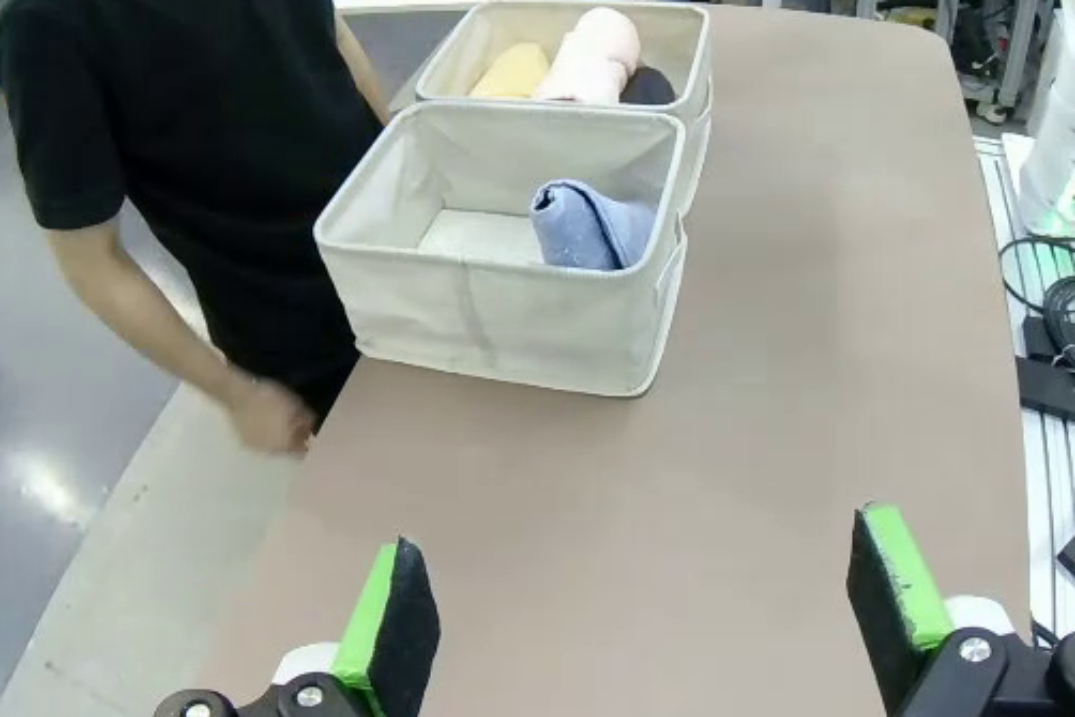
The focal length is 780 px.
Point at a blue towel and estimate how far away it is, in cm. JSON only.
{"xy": [587, 221], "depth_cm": 56.0}
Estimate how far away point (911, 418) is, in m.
0.598
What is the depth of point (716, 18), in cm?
109.5
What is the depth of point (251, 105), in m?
0.700
